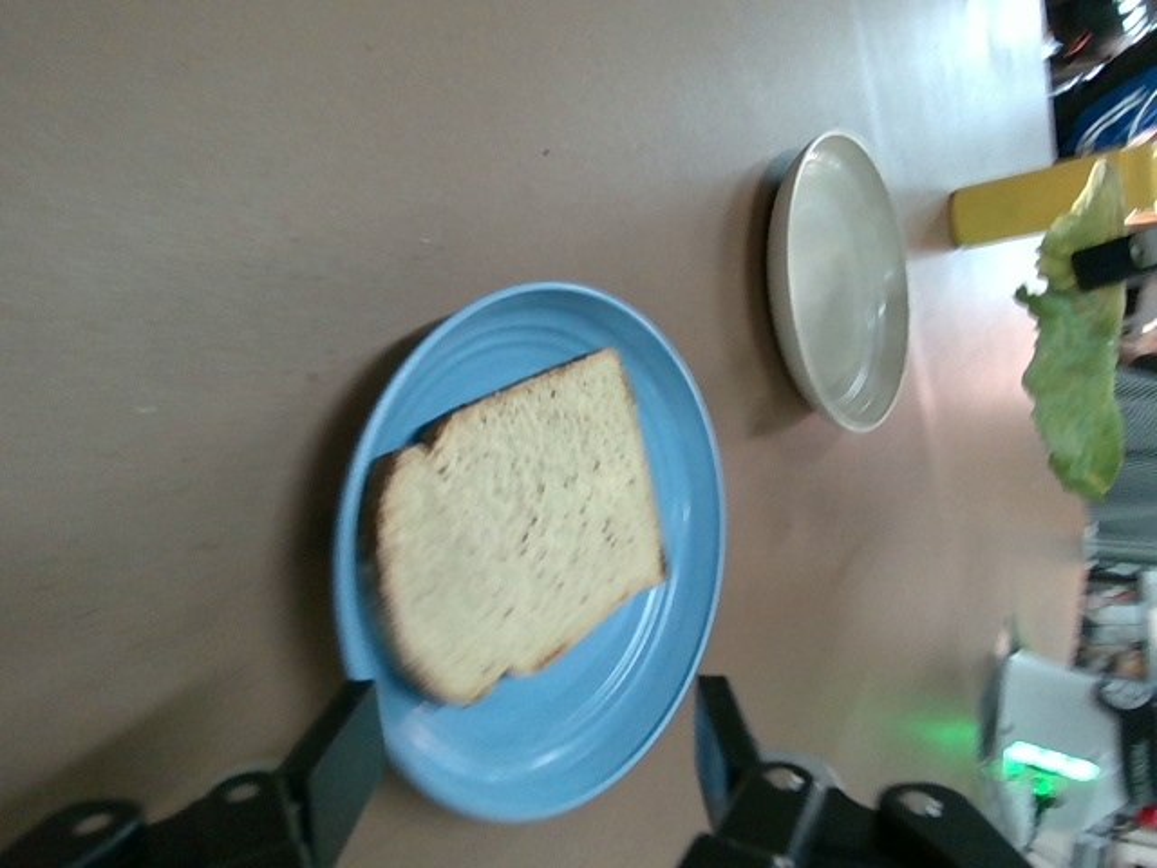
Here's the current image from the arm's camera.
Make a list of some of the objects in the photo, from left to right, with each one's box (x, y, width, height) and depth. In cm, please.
- blue plate: [334, 284, 391, 537], 28.2 cm
- bread slice: [371, 349, 294, 354], 26.6 cm
- white bowl: [767, 132, 142, 300], 51.1 cm
- yellow block: [949, 143, 208, 103], 71.4 cm

